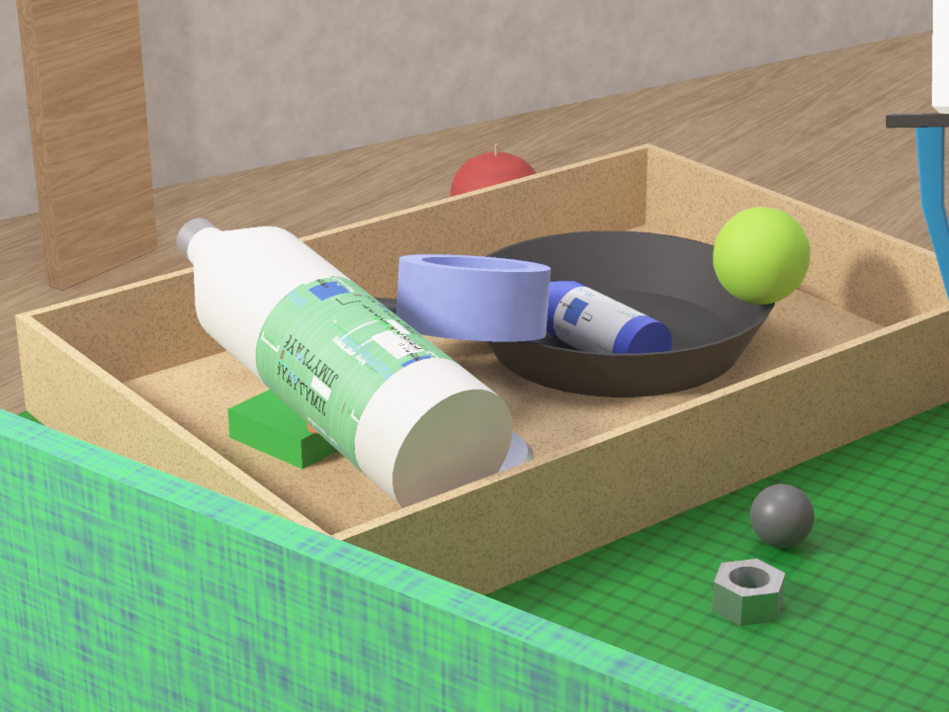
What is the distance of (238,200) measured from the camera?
446.5 cm

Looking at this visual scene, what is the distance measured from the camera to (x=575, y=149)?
15.657 feet

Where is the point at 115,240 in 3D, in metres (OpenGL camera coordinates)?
(-0.762, 0.244, -4.073)

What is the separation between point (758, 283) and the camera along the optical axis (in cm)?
140.1

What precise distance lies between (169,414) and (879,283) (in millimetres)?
556

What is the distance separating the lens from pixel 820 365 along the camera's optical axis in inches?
50.68

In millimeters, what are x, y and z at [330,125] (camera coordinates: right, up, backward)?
(-354, 569, -4735)

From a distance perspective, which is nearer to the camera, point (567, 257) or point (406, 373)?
point (406, 373)

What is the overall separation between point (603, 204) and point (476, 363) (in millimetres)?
279

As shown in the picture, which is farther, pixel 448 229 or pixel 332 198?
pixel 332 198

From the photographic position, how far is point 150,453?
1231 millimetres

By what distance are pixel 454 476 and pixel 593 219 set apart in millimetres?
559

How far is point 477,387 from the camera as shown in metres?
1.132

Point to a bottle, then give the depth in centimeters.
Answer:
[345, 362], 115.9 centimeters

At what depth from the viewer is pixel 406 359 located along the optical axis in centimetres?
114.7

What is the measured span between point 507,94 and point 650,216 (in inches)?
131.44

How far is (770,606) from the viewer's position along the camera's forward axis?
112.8 centimetres

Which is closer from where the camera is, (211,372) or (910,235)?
(211,372)
